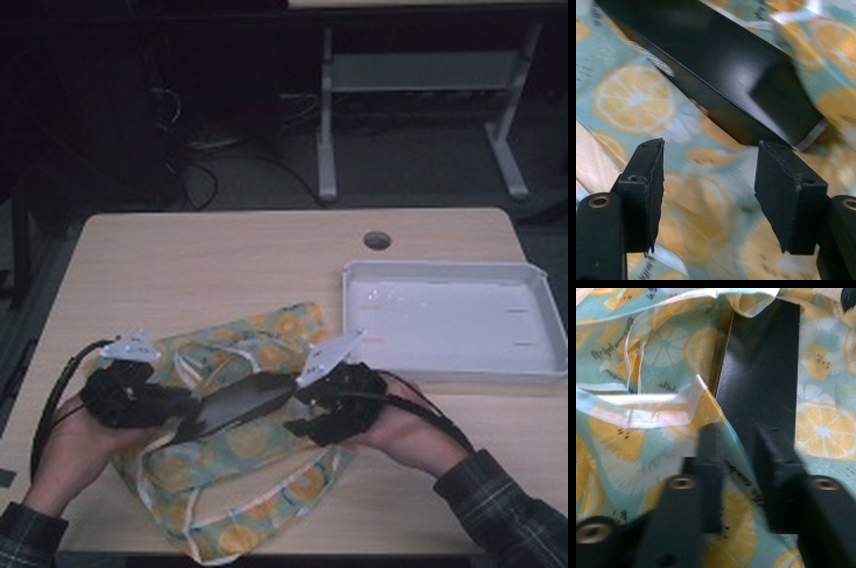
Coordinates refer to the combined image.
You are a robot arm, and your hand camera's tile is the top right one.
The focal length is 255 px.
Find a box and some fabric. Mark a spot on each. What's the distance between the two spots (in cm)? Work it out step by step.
Box: at (713, 53), depth: about 14.7 cm
Fabric: at (637, 99), depth: about 16.0 cm
Difference in the image plane: about 5.3 cm
Depth difference = 16.0 - 14.7 = 1.3 cm
Distance = sqrt(difference in the image plane^2 + depth difference^2) = sqrt(5.3^2 + 1.3^2) = 5.5 cm
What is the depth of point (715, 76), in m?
0.14
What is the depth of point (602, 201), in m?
0.07
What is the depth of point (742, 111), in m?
0.13
